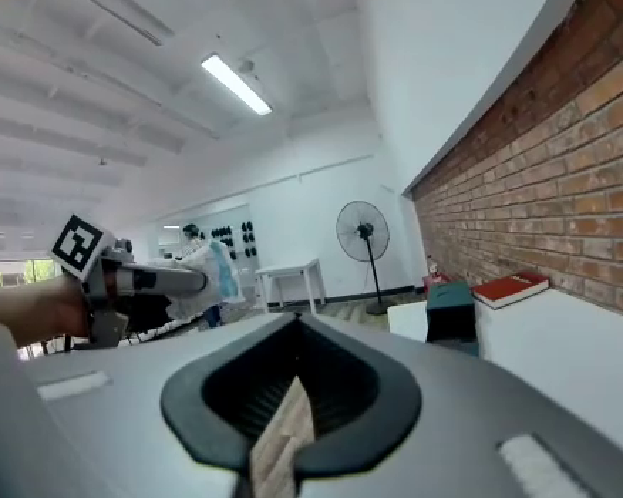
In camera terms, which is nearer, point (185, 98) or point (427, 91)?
point (427, 91)

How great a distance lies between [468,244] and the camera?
49.82 inches

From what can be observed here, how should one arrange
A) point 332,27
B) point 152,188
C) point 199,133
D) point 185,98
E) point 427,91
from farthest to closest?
point 152,188 → point 199,133 → point 185,98 → point 332,27 → point 427,91

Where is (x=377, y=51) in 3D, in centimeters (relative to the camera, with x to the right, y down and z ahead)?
(61.3, -168.1, 135.4)

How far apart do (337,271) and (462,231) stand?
2180 millimetres

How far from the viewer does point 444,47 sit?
517 mm

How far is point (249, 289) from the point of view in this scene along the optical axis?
155.32 inches

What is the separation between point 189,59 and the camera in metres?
1.699

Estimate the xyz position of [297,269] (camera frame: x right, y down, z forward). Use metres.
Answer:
(-0.180, 0.282, 2.913)

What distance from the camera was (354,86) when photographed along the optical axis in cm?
258.6

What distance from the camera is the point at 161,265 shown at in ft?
0.819

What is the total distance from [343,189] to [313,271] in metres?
1.354

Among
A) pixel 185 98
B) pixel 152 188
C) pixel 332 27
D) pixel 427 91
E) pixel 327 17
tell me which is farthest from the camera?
pixel 152 188

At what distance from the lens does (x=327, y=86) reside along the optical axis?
263.7 centimetres

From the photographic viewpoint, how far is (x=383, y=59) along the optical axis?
4.306ft

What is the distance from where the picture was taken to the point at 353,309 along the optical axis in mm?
3024

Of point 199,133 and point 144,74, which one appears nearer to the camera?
point 144,74

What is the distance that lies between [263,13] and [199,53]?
920 millimetres

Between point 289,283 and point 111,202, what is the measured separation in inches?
243.24

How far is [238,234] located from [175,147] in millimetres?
2428

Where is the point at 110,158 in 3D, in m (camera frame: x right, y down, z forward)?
(-4.143, -1.685, 3.090)

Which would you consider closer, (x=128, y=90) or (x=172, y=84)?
(x=128, y=90)

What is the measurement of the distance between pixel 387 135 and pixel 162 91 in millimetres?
3210
